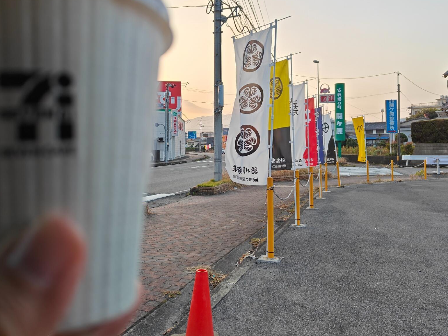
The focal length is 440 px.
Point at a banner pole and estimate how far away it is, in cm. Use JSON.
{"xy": [270, 165], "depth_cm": 508.1}
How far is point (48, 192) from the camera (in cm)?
214.8
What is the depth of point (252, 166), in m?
5.314
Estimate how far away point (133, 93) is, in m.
2.205
